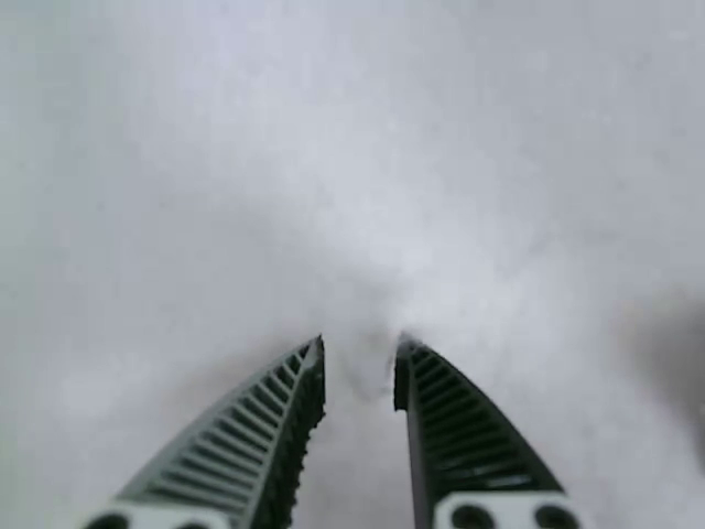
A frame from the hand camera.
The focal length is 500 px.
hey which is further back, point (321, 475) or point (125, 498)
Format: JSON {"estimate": "point (321, 475)"}
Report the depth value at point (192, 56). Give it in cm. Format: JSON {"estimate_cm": 13.1}
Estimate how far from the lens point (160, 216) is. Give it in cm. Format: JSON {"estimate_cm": 13.3}
